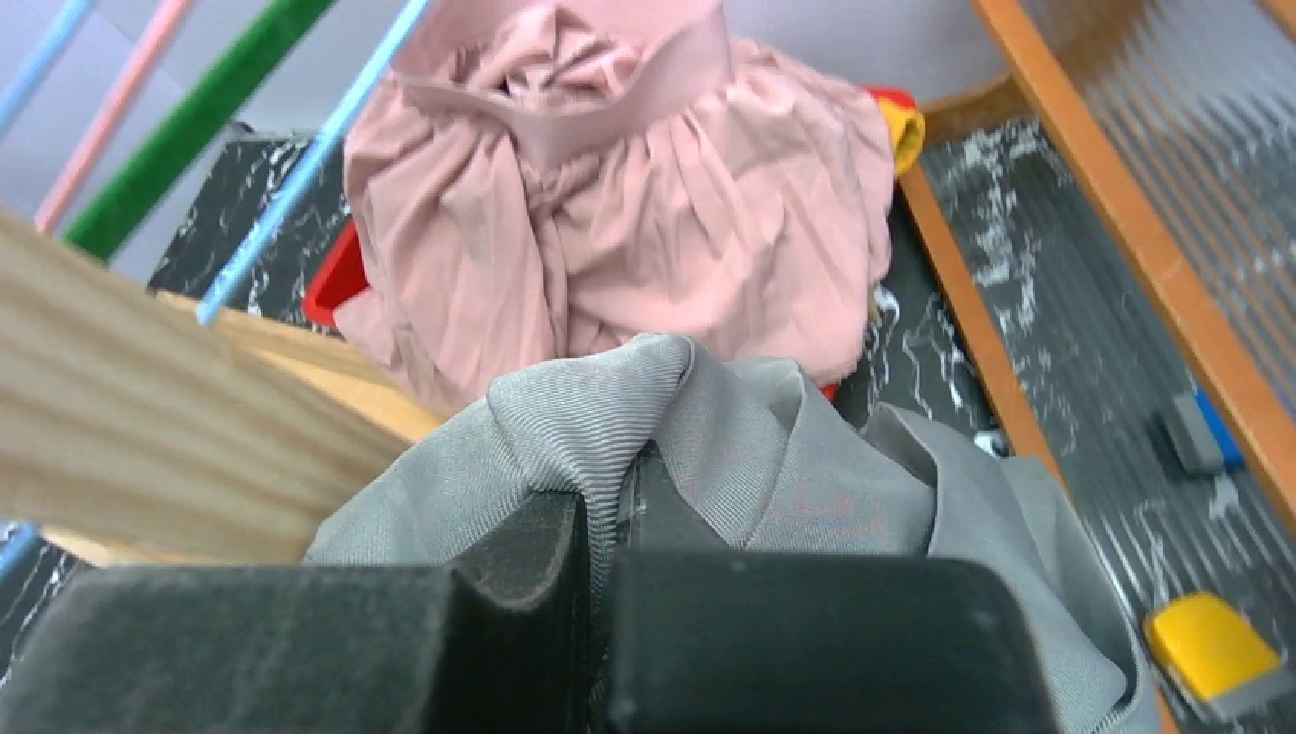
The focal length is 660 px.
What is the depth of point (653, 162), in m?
0.368
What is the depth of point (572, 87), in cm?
40.8
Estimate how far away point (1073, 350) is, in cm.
44.9
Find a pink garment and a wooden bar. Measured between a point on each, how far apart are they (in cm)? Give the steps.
Pink garment: pixel (618, 176), depth ≈ 37.4 cm
Wooden bar: pixel (1257, 419), depth ≈ 26.8 cm
Offset in the image plane ≈ 29.6 cm
Depth offset = 37.4 − 26.8 = 10.6 cm
Total distance = √(offset in the image plane² + depth offset²) = √(29.6² + 10.6²) = 31.4 cm
